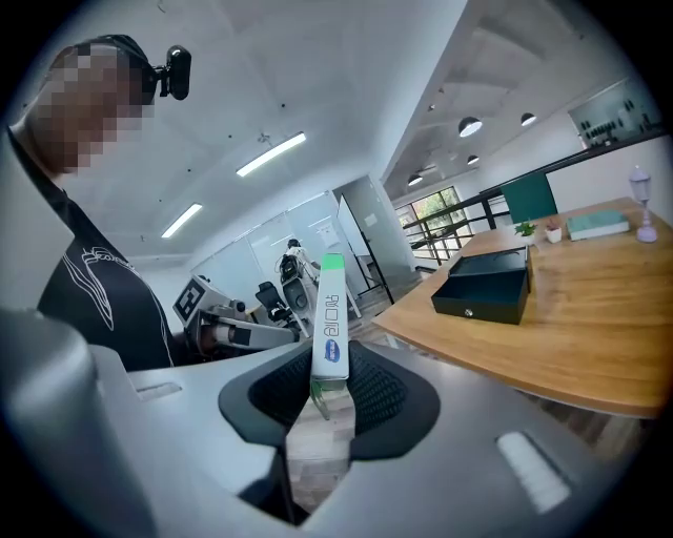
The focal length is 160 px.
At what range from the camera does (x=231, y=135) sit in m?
1.931

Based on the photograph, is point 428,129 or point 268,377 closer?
point 268,377

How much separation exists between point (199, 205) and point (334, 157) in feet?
9.291

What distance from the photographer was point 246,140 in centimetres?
213.7

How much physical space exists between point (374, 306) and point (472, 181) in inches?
253.08

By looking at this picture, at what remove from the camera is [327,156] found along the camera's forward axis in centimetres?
298.1

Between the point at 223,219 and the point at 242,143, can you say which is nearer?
the point at 242,143

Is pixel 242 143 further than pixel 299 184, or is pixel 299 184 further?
pixel 299 184

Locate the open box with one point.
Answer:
(487, 287)

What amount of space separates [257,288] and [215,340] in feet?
11.770

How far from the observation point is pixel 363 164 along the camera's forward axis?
9.955 feet

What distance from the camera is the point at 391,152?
220.6 centimetres

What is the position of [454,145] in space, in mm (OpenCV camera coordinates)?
(3855, -3942, 3692)

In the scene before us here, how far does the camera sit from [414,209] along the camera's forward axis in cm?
528.5

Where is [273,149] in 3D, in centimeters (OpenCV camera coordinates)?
(-89.6, -168.1, 189.7)

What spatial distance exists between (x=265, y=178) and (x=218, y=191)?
1.082m

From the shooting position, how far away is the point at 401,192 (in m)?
5.058

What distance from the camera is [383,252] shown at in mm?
3600
